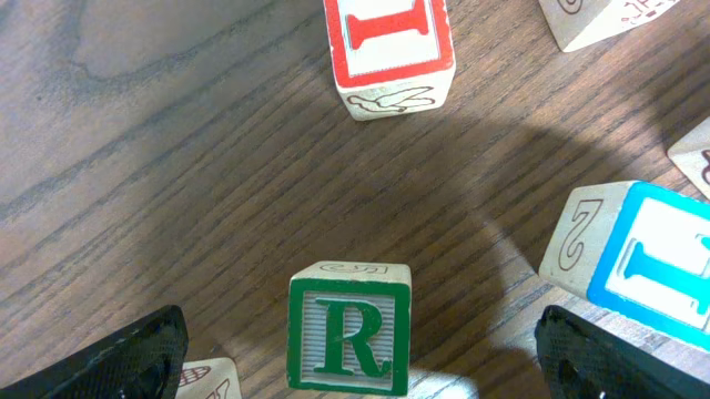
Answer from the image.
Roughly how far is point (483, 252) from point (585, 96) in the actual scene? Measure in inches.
2.3 inches
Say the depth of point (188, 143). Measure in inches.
4.9 inches
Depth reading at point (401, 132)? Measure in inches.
4.6 inches
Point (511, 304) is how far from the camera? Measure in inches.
4.3 inches
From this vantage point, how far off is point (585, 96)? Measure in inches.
4.4 inches
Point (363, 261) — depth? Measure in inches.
4.6 inches
